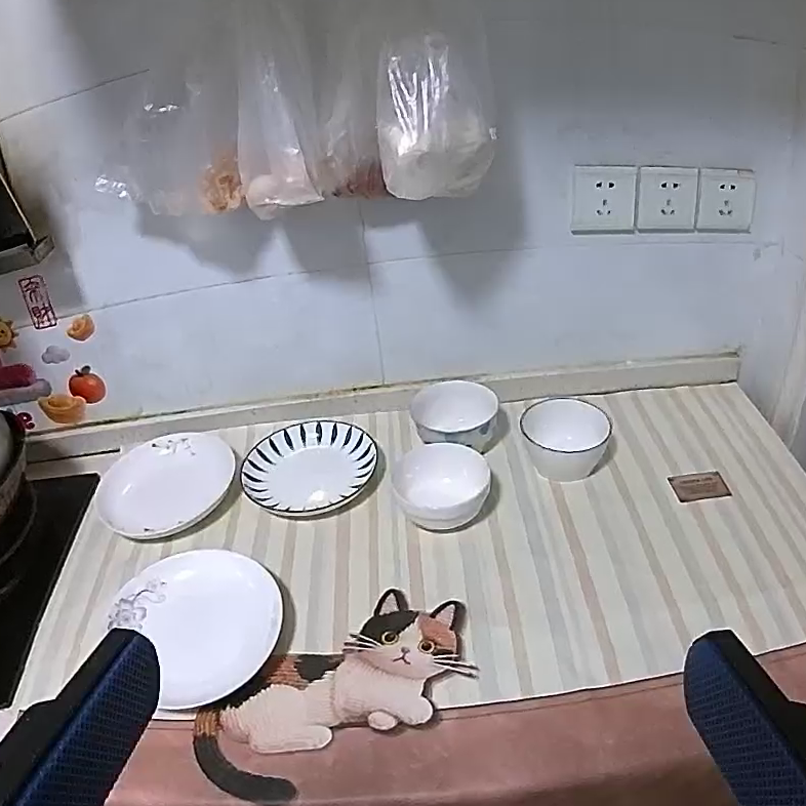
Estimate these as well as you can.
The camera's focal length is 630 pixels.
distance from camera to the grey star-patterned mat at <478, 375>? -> Grey star-patterned mat not visible
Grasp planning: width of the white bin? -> Not in frame
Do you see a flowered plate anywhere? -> Yes
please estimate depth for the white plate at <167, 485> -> 825mm
